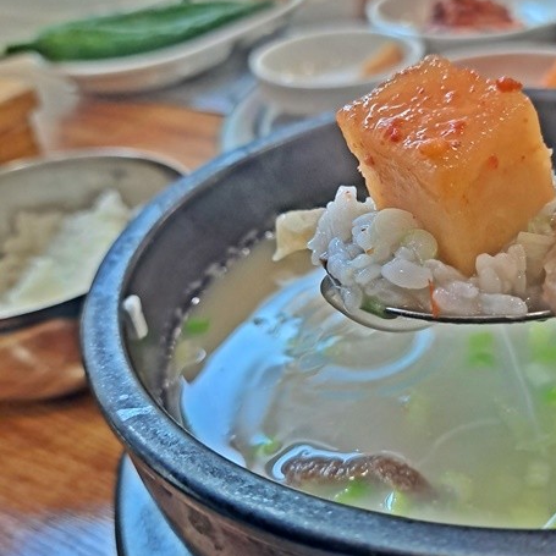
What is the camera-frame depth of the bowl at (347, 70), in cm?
40.8
